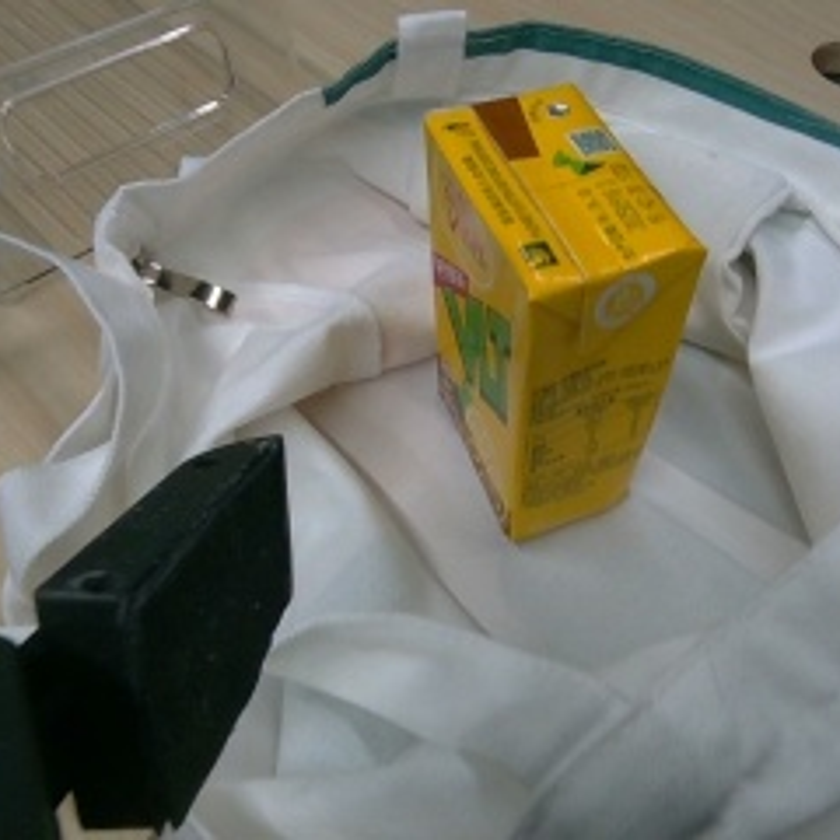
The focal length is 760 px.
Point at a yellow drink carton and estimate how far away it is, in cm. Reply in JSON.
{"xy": [554, 299], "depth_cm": 14.9}
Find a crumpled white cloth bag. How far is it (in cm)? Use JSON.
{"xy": [432, 526], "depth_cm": 23.7}
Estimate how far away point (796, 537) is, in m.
0.234
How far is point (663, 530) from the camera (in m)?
0.236
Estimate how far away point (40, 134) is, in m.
0.344
